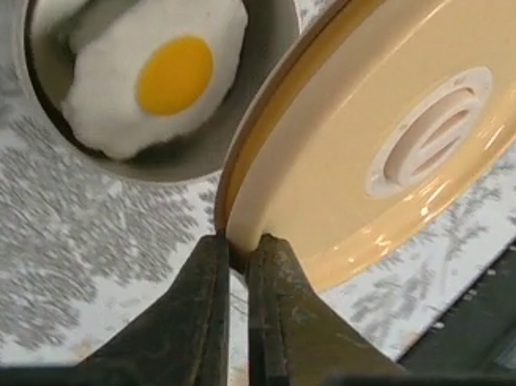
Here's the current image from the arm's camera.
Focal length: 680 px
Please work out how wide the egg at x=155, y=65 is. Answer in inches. About 3.6 in.
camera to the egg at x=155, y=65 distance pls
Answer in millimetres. 282 mm, roughly.
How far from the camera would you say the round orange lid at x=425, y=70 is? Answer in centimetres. I'd estimate 14.3 cm.
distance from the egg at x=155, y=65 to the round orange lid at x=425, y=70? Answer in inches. My estimate is 6.3 in.
